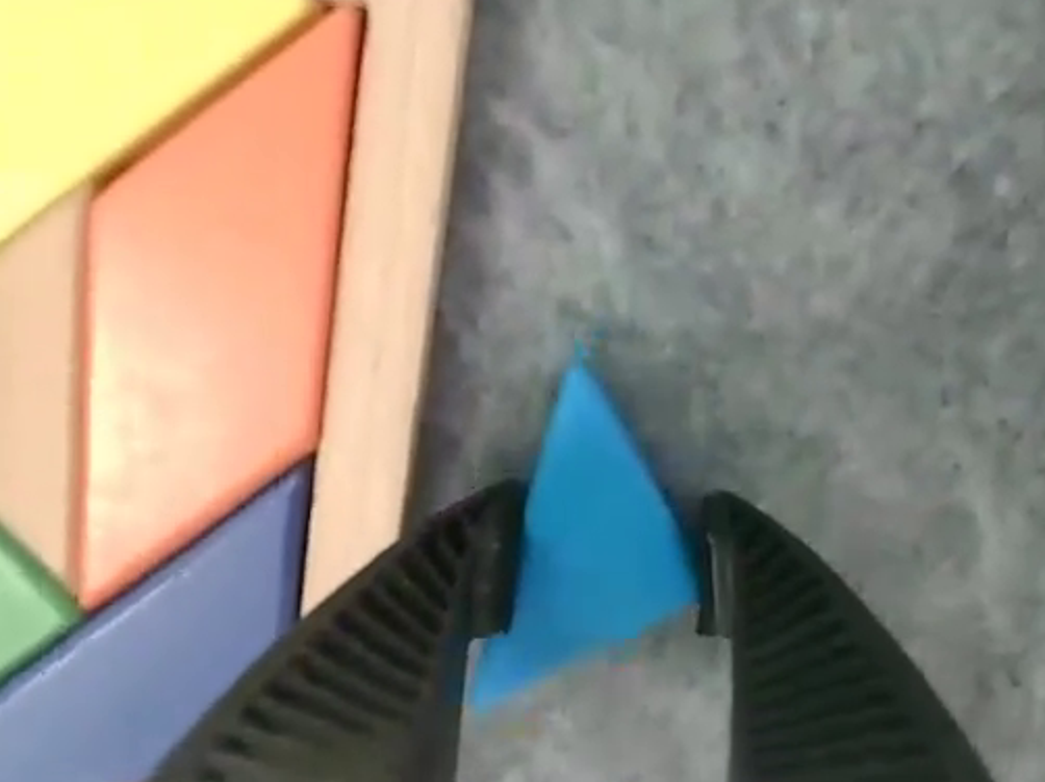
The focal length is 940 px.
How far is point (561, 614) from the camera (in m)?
0.112
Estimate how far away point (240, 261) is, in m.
0.101
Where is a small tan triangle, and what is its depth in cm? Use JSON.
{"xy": [13, 310], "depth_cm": 10.1}
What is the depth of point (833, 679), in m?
0.093
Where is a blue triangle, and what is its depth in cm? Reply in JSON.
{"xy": [604, 568], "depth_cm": 11.1}
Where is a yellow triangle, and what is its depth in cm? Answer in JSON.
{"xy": [73, 50], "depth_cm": 9.7}
